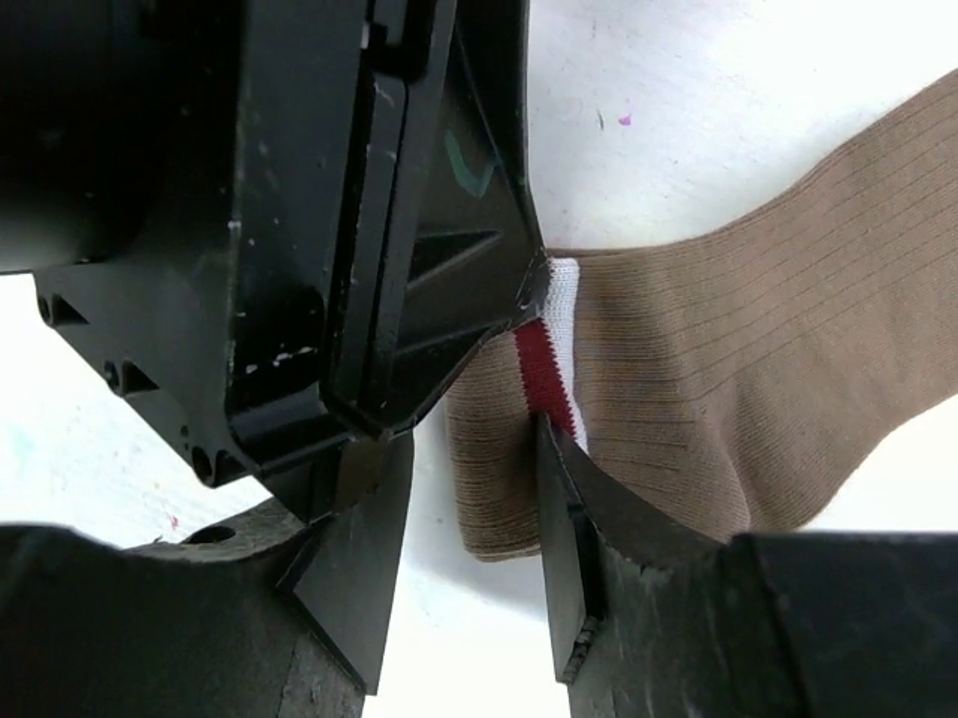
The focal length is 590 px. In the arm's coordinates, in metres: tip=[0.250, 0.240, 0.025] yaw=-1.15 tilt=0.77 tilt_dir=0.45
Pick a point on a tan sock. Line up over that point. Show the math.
Tan sock: at (720, 374)
Going straight down, the gripper lands at: (470, 427)
Error right in the picture ≈ 0.069 m
Error up in the picture ≈ 0.012 m
Picture right, in the arm's axes = (cos(yaw), sin(yaw)) = (cos(-1.15), sin(-1.15)) = (0.408, -0.913)
Picture up, in the arm's axes = (-sin(yaw), cos(yaw)) = (0.913, 0.408)
Move = error right × picture right + error up × picture up = 0.069 × (0.408, -0.913) + 0.012 × (0.913, 0.408) = (0.039, -0.058) m
New position = tip + move = (0.250, 0.240) + (0.039, -0.058) = (0.289, 0.182) m
Distance to move = √(0.039² + (-0.058)²) = 0.070 m
Already lined up (within 0.02 m)? 0.070 ≥ 0.02, so no
